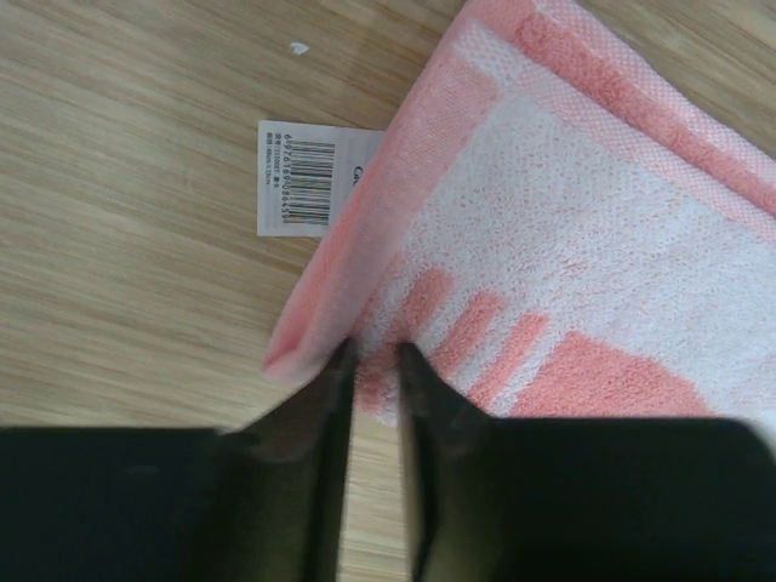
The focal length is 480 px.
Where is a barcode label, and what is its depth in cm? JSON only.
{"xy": [297, 176], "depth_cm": 12.5}
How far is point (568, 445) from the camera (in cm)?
3.4
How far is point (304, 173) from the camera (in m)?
0.12
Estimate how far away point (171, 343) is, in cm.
14.4
